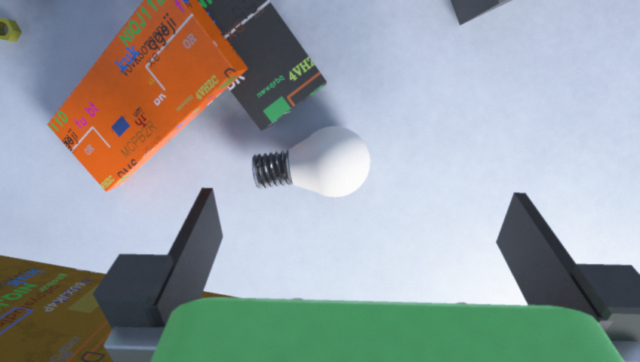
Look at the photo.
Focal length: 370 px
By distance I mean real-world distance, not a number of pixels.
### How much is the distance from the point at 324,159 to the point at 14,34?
approximately 159 mm

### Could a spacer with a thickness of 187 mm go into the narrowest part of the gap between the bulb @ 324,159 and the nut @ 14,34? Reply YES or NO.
NO

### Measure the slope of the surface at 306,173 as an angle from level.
approximately 25°

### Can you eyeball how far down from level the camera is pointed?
approximately 78°

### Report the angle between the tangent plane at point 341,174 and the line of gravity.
approximately 76°

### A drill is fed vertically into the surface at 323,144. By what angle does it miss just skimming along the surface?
approximately 48°

